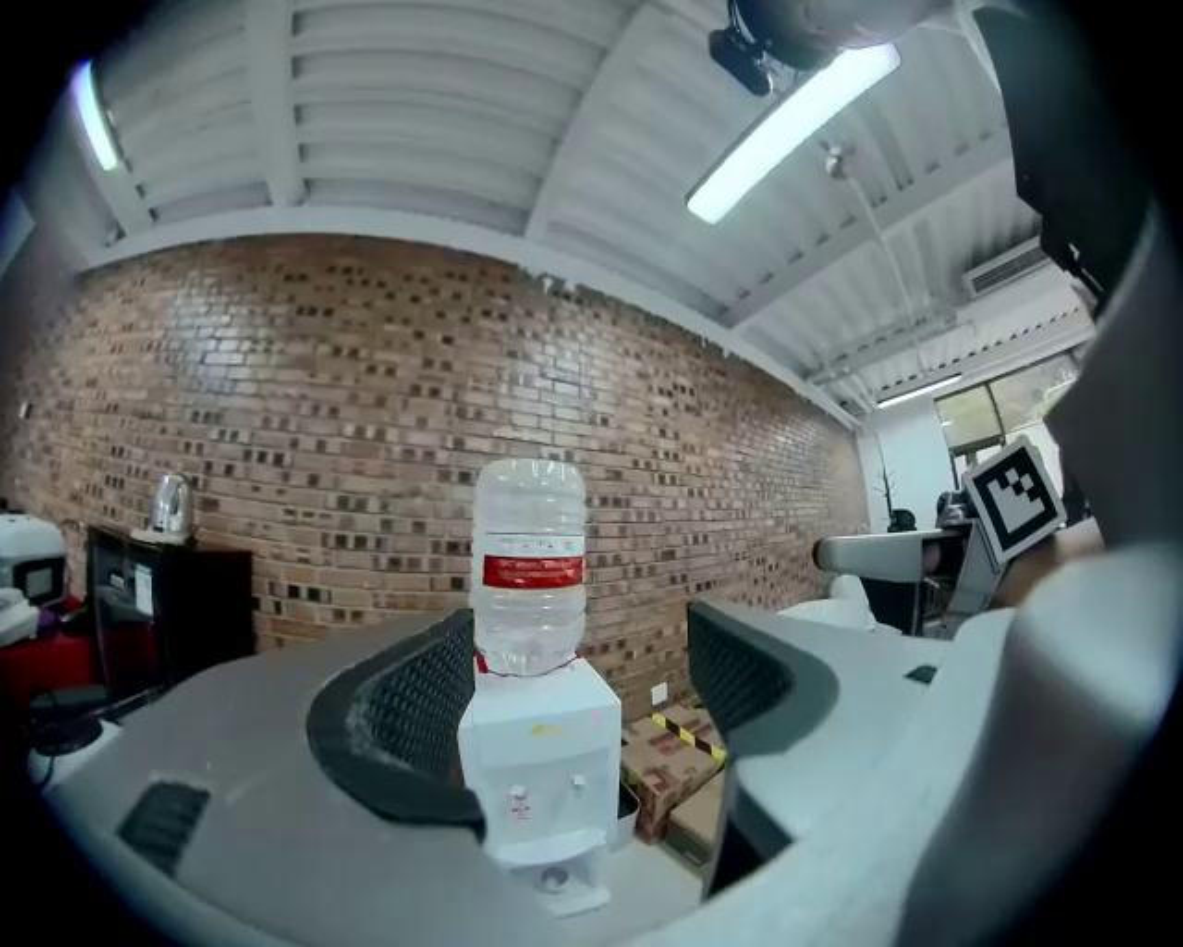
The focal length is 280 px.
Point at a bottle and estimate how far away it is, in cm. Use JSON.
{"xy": [527, 600], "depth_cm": 46.1}
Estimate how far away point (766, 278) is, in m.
1.683
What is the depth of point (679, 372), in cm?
155.3
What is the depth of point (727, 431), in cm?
165.3
